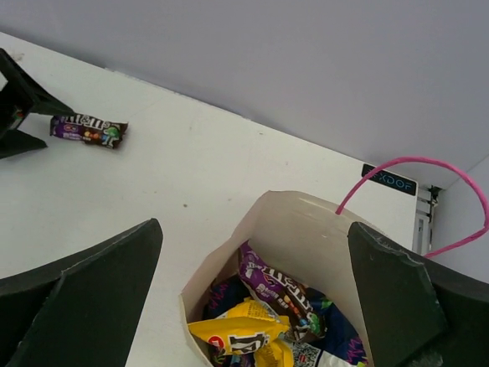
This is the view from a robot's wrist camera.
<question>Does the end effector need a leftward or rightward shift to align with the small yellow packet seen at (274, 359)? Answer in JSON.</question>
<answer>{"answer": "right"}</answer>
